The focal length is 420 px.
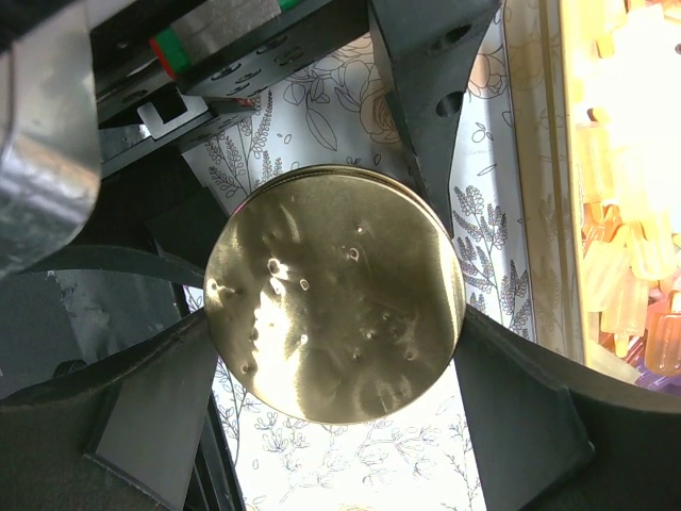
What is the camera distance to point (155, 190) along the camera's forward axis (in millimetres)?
145

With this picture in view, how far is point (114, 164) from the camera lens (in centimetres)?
12.9

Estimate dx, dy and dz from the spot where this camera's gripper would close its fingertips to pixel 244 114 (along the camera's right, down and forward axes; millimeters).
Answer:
(-36, -76, 13)

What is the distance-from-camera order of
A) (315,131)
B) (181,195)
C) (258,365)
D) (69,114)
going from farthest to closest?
(315,131) > (181,195) > (258,365) > (69,114)

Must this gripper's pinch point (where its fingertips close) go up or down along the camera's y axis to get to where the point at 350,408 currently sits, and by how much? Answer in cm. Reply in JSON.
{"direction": "down", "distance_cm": 2.9}

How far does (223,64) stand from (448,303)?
87mm

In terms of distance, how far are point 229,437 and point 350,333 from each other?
0.466 feet

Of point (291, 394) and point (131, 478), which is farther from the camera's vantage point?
point (291, 394)

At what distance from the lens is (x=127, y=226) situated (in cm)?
12.4

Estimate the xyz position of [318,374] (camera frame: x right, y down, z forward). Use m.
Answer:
(-0.007, 0.036, 0.133)

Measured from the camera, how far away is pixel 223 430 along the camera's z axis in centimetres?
23.0

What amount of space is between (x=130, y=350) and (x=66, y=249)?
3.2 centimetres

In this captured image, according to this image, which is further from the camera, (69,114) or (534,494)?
(534,494)

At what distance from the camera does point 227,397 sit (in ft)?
0.733

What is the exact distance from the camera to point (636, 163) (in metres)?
0.159

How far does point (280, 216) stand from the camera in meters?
0.122

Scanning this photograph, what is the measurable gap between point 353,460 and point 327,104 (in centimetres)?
18.0

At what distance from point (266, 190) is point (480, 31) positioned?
68 millimetres

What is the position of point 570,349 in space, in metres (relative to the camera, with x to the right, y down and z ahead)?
(0.079, 0.031, 0.143)

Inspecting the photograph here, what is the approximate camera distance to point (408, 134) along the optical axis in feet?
0.382

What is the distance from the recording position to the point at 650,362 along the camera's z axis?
17.0cm

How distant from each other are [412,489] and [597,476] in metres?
0.181

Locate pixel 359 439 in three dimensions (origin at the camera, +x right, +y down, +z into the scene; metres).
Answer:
(0.010, 0.094, 0.219)

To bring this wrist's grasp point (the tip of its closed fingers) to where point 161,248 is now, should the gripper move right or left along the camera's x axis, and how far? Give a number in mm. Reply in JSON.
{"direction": "left", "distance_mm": 56}

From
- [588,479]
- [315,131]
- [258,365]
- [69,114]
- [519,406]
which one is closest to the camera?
[69,114]

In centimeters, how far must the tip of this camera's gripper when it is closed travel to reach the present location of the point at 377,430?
9.9

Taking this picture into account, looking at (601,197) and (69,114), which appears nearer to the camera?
(69,114)
